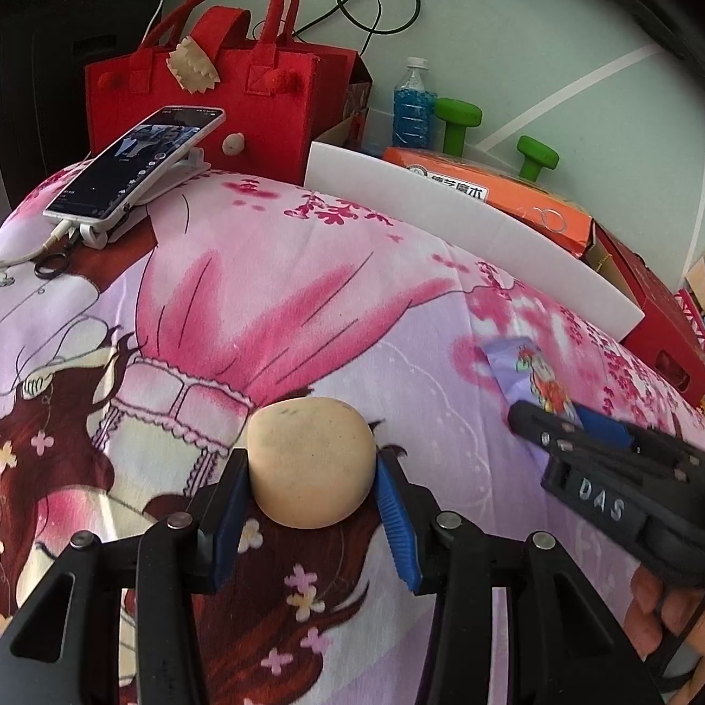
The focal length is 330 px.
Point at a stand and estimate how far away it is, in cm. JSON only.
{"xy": [168, 185], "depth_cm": 22.0}
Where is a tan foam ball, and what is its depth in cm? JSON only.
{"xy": [311, 461], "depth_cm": 10.7}
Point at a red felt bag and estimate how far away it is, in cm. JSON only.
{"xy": [214, 97], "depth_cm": 23.7}
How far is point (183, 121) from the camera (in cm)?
20.7
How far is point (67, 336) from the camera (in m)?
0.131
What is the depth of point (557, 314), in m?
0.230
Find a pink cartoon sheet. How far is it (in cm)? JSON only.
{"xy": [256, 303], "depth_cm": 16.8}
